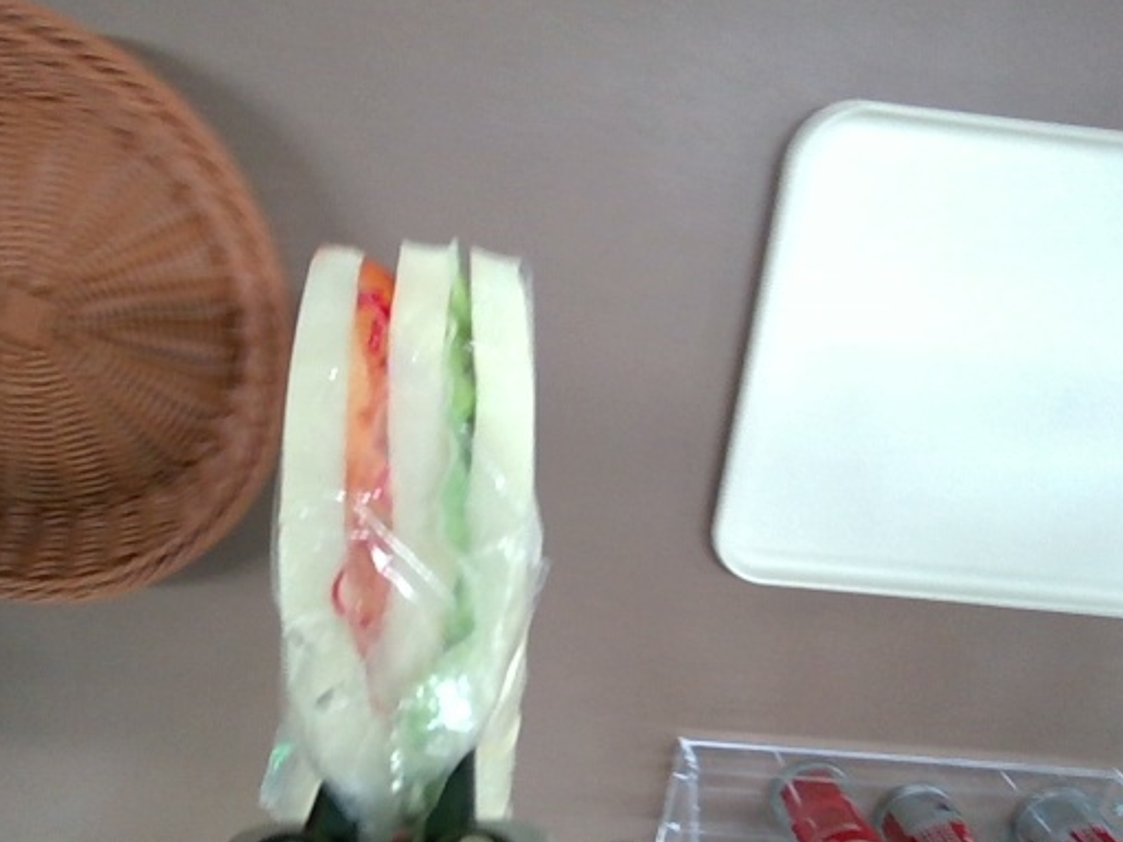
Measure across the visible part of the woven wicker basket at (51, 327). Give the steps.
True size ≈ 28.1 cm
Opposite edges: (47, 12), (47, 597)
Size in pixels = 597 - 12 = 585 px
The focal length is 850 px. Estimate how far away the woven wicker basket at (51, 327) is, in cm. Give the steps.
Depth = focal length · true size / size in pixels = 850 · 28.1 / 585 = 40.8 cm
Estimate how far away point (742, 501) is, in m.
0.498
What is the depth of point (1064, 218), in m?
0.448
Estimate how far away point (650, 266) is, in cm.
45.6
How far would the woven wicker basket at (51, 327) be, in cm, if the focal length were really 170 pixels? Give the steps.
Depth = focal length · true size / size in pixels = 170 · 28.1 / 585 = 8.2 cm
